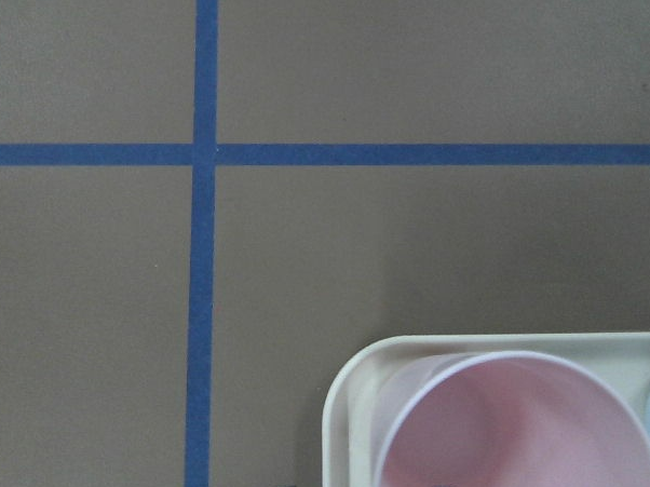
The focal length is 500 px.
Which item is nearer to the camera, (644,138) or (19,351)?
(19,351)

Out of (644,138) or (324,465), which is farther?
(644,138)

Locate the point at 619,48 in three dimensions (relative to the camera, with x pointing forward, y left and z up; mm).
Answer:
(235, -139, 92)

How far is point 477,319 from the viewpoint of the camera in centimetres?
21.7

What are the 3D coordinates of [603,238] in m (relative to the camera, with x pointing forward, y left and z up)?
(0.224, -0.125, 0.002)

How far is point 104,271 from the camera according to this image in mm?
214

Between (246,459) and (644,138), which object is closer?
(246,459)

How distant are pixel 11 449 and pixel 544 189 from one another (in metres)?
0.252

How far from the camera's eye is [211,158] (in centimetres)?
22.1

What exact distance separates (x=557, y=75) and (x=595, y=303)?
106mm

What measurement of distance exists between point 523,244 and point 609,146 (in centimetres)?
6.2

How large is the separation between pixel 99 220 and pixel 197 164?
0.048m

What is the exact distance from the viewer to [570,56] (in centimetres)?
23.3

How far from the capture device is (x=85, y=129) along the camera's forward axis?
0.221 m

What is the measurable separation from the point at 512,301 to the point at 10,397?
0.704ft

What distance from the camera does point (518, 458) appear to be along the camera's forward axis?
0.644 feet

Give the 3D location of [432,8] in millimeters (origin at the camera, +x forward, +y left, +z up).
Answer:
(233, -50, 110)

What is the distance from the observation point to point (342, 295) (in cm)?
21.6

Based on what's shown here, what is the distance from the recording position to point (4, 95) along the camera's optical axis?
221mm

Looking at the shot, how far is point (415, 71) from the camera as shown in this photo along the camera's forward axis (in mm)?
229
